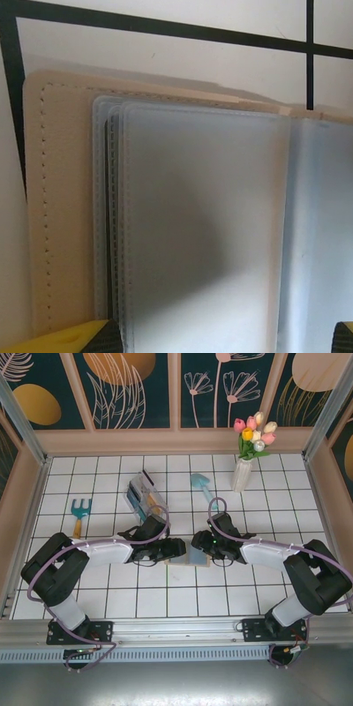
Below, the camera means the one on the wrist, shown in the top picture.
The sideways correction needed to align the end effector with the card holder @ x=60, y=217 is 4.3 cm to the left.
The camera sees the card holder @ x=60, y=217 at a depth of 8.9 cm.
Looking through the wrist camera, the vertical separation between the gripper's forward line and the card holder @ x=60, y=217 is 3.1 cm up.
